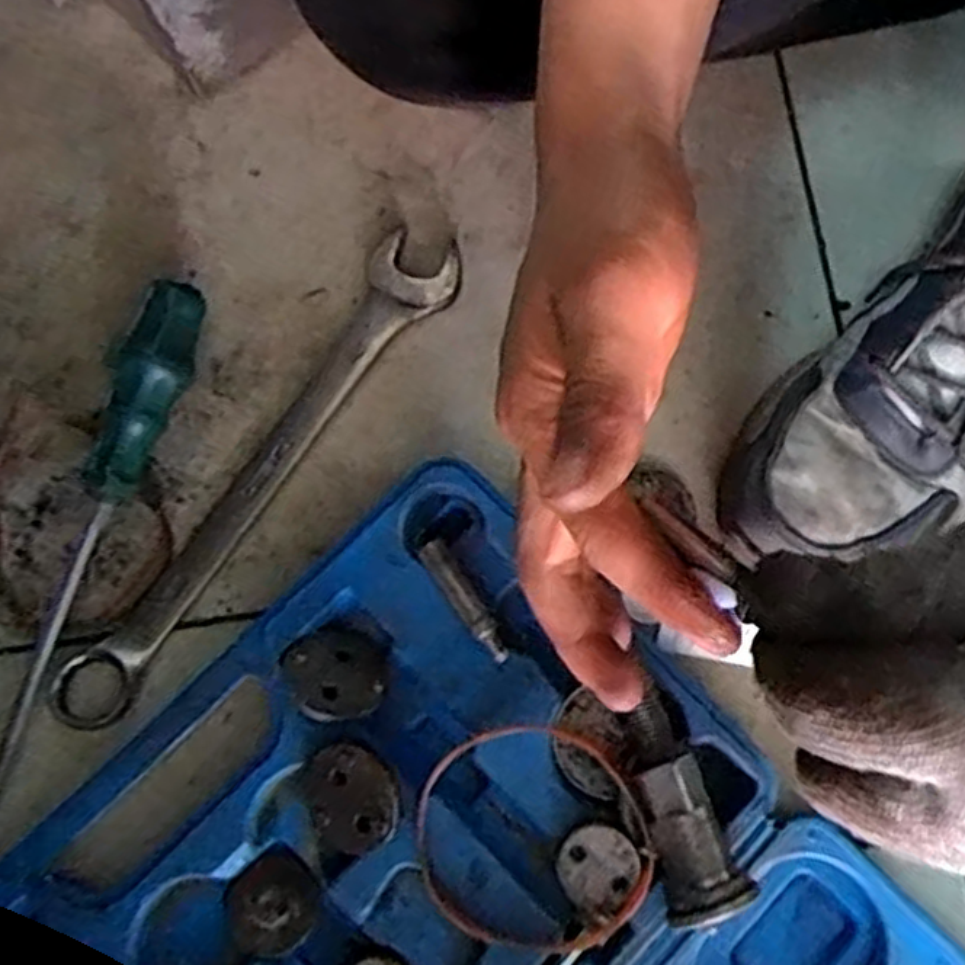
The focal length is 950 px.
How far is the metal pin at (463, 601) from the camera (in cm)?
37.5
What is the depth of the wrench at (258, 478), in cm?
41.6
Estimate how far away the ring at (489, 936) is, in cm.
35.7
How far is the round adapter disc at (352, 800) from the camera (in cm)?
35.8
